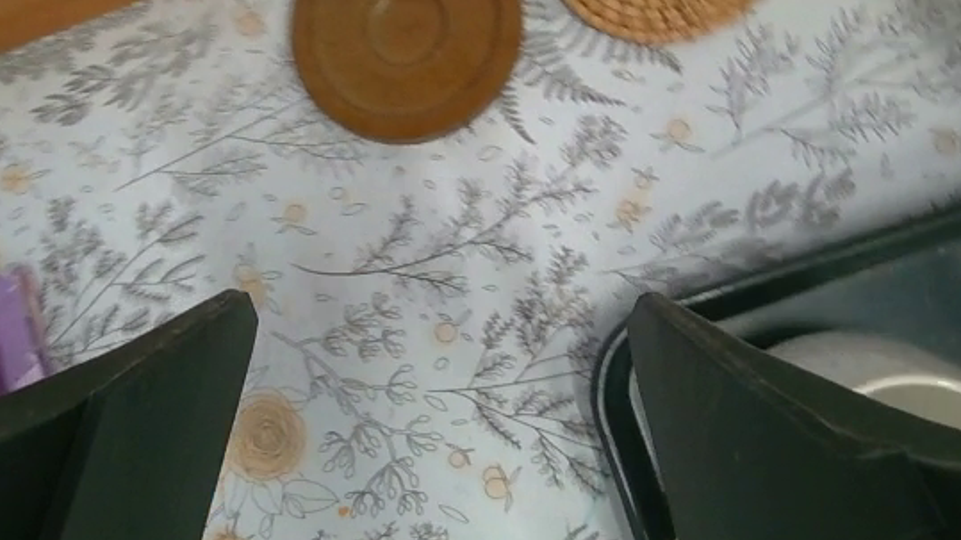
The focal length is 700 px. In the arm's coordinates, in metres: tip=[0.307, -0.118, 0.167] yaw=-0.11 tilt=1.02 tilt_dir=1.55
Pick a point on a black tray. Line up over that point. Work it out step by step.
Black tray: at (935, 282)
Going straight down, the gripper lands at: (498, 309)
Gap right in the image ≈ 0.178 m
Gap up in the image ≈ 0.011 m
Image right, in the arm's axes = (cos(yaw), sin(yaw)) = (cos(-0.11), sin(-0.11)) = (0.994, -0.110)
Image up, in the arm's axes = (-sin(yaw), cos(yaw)) = (0.110, 0.994)
Move = gap right × image right + gap up × image up = 0.178 × (0.994, -0.110) + 0.011 × (0.110, 0.994) = (0.178, -0.009) m
New position = tip + move = (0.307, -0.118) + (0.178, -0.009) = (0.485, -0.127) m
Length of the move = √(0.178² + (-0.009)²) = 0.178 m
Lined up before the move (within 0.02 m)? 0.178 ≥ 0.02, so no
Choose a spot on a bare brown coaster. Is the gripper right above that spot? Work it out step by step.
Bare brown coaster: at (407, 9)
Going straight down, the gripper lands at: (498, 309)
Gap right in the image ≈ -0.040 m
Gap up in the image ≈ 0.136 m
Image right, in the arm's axes = (cos(yaw), sin(yaw)) = (cos(-0.11), sin(-0.11)) = (0.994, -0.110)
Image up, in the arm's axes = (-sin(yaw), cos(yaw)) = (0.110, 0.994)
Move = gap right × image right + gap up × image up = -0.040 × (0.994, -0.110) + 0.136 × (0.110, 0.994) = (-0.025, 0.140) m
New position = tip + move = (0.307, -0.118) + (-0.025, 0.140) = (0.282, 0.022) m
Length of the move = √((-0.025)² + 0.140²) = 0.142 m
Lined up (within 0.02 m)? 0.142 ≥ 0.02, so no
